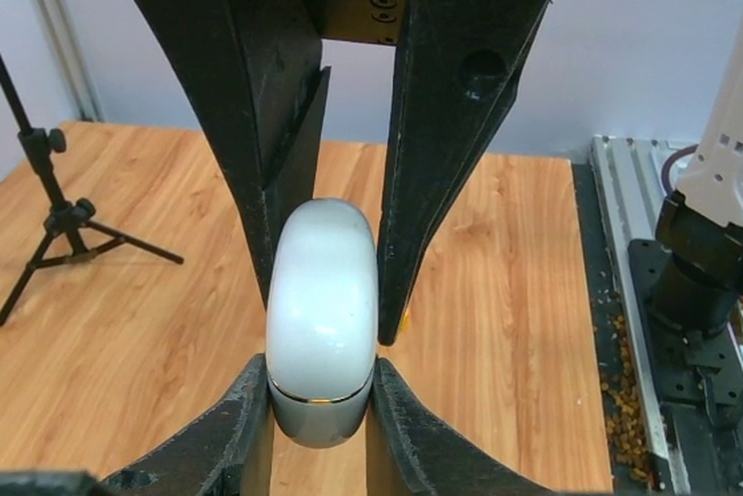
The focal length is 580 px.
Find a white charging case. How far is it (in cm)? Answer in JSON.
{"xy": [324, 324], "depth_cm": 10.8}
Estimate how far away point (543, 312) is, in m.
0.54
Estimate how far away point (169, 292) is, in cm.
58.2
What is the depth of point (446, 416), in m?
0.47
